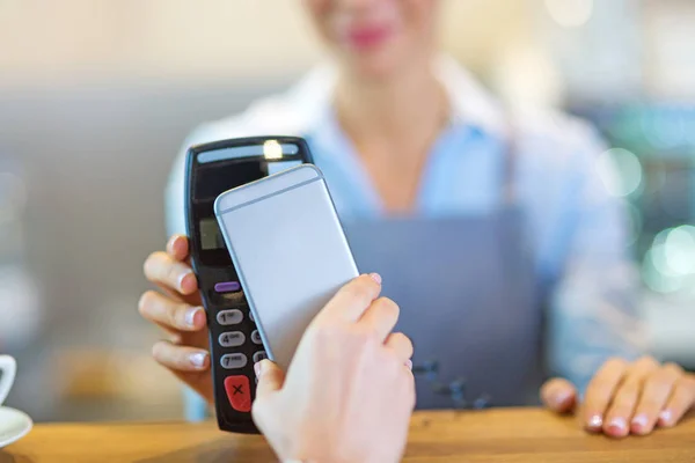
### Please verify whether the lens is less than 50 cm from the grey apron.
No

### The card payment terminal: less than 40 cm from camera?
No

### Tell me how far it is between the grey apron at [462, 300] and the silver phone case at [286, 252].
From the grey apron at [462, 300] to the silver phone case at [286, 252] it is 52.9 cm.

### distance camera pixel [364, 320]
The photo places pixel [364, 320] at a depth of 60.6 cm.

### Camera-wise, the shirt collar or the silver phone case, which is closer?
Of the shirt collar and the silver phone case, the lower depth value goes to the silver phone case.

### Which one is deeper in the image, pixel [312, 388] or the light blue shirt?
Of the light blue shirt and pixel [312, 388], the one with the larger depth is the light blue shirt.

